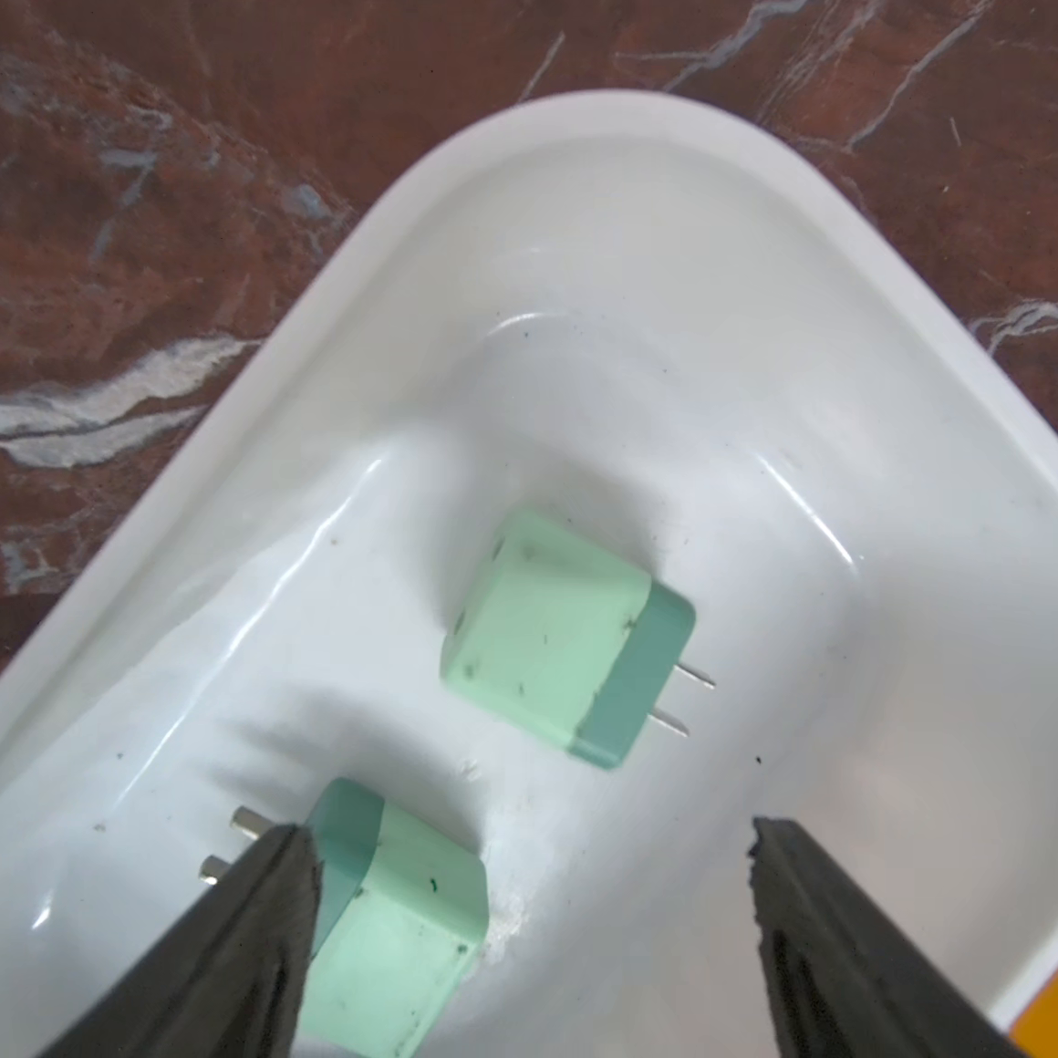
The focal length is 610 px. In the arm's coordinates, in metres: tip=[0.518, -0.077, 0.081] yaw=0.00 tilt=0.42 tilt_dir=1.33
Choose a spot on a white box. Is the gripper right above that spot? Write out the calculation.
White box: pixel (606, 120)
Spot straight below the gripper: (513, 743)
Gap right in the picture ≈ 0.010 m
Gap up in the picture ≈ 0.101 m
Picture right, in the arm's axes = (cos(yaw), sin(yaw)) = (cos(0.00), sin(0.00)) = (1.000, 0.000)
Picture up, in the arm's axes = (-sin(yaw), cos(yaw)) = (0.000, 1.000)
Move = gap right · picture right + gap up · picture up = 0.010 · (1.000, 0.000) + 0.101 · (0.000, 1.000) = (0.010, 0.101) m
New position = tip + move = (0.518, -0.077) + (0.010, 0.101) = (0.528, 0.024) m
Distance to move = √(0.010² + 0.101²) = 0.101 m
Lined up (within 0.02 m)? 0.101 ≥ 0.02, so no
